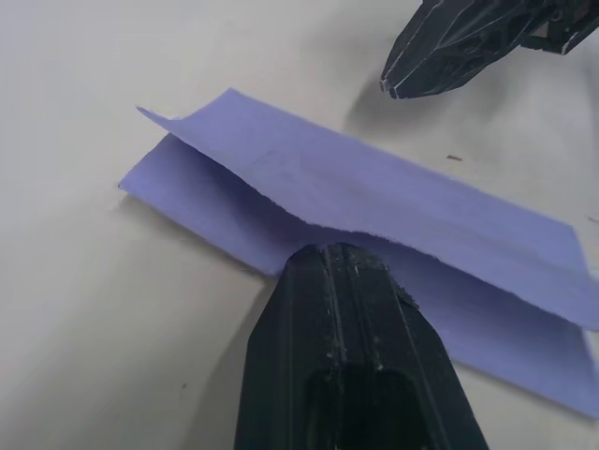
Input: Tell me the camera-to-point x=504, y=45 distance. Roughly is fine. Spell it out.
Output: five inches
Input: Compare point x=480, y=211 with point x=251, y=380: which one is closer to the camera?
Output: point x=251, y=380
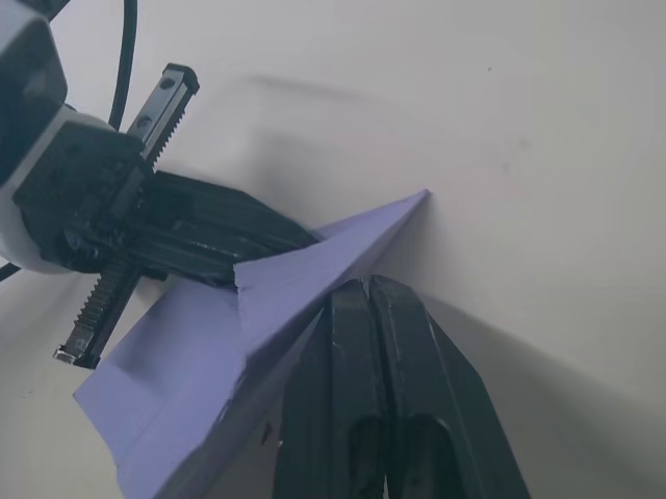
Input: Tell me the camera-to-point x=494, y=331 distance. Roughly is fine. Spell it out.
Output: four inches
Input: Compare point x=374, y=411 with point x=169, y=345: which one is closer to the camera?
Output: point x=374, y=411
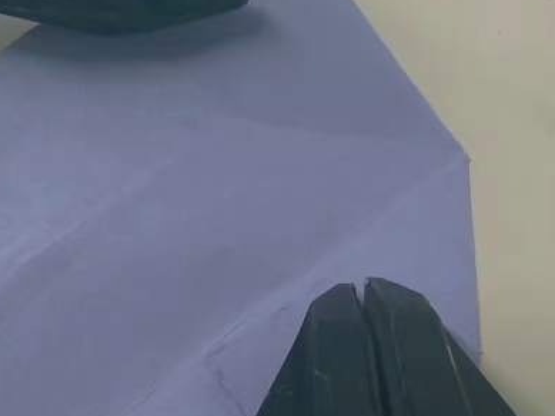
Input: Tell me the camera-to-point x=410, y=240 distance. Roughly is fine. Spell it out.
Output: four inches
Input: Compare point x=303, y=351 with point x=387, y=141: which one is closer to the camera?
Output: point x=303, y=351
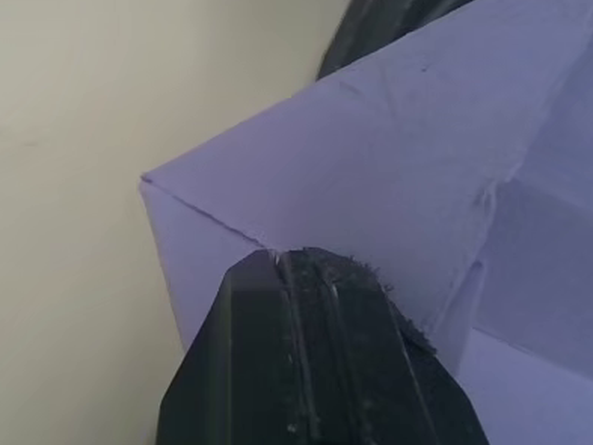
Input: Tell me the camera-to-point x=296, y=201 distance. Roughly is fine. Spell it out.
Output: four inches
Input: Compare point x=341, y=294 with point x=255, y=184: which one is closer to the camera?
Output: point x=341, y=294
